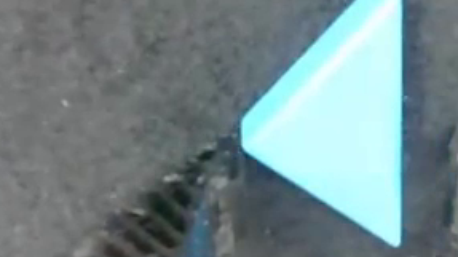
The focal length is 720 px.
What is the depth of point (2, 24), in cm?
10.9
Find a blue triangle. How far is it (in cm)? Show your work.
Position in the image: (324, 126)
Opposite edges: (251, 108), (401, 108)
Apparent size = 401 − 251 = 150 px
Real size ≈ 2.5 cm
Distance = focal length × real size / apparent size = 720 × 2.5 / 150 = 12.0 cm
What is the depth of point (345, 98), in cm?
11.7
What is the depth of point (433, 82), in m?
0.126
